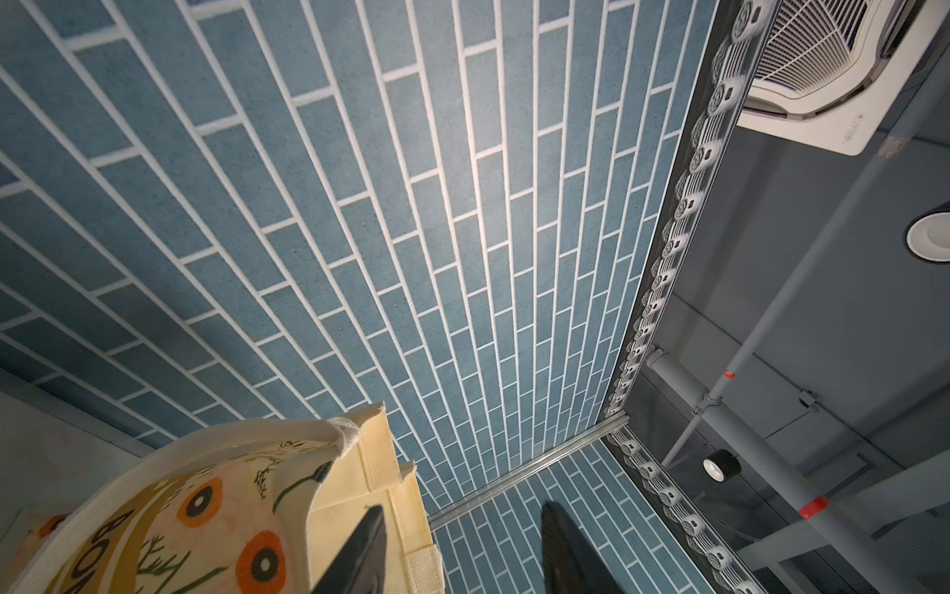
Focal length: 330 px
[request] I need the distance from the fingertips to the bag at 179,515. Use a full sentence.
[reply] From the end effector fingertips to the bag at 179,515 it is 20.0 cm.
